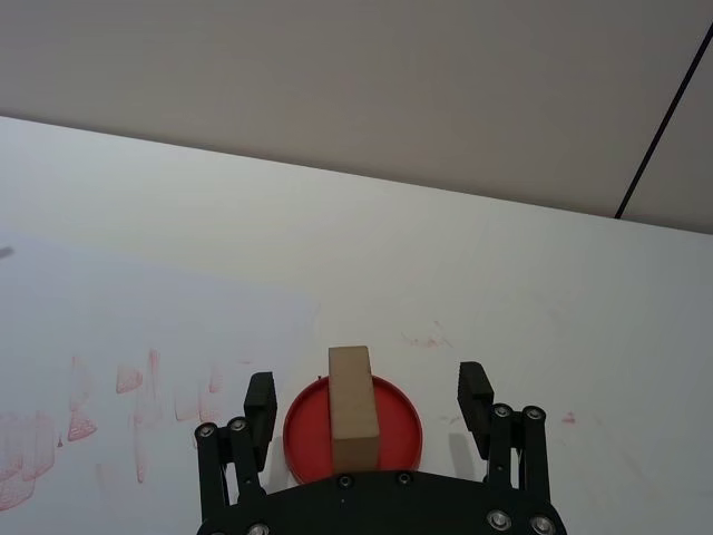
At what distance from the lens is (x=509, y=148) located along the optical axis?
0.365m

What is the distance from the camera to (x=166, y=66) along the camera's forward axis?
1.272 feet

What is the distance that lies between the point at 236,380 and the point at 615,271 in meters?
0.278

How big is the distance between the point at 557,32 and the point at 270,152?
0.256 m

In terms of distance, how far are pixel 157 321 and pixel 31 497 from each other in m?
0.102

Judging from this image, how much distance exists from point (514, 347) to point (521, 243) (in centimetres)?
10.3

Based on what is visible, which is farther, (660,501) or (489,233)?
(489,233)

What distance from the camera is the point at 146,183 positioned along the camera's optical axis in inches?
14.56

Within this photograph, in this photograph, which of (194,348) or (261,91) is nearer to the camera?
(194,348)

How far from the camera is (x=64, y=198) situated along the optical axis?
1.137 ft

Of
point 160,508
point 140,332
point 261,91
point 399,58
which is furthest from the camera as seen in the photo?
point 261,91

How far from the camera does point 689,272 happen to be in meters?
0.329

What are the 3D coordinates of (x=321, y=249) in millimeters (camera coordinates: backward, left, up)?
(-321, 27, 14)

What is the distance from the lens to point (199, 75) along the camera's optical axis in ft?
1.264

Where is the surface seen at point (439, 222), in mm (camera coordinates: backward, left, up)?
(-354, -65, 37)

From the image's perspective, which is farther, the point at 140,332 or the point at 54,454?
the point at 140,332

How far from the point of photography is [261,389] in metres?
0.162

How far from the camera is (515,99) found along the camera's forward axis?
0.341 metres

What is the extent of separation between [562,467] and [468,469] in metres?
0.048

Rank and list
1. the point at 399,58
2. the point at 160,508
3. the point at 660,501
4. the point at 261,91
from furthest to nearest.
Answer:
the point at 261,91
the point at 399,58
the point at 660,501
the point at 160,508

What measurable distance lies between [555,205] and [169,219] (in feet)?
1.062

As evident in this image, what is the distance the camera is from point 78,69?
41.0 centimetres

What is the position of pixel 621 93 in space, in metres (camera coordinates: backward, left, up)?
(-0.320, -0.194, 0.129)
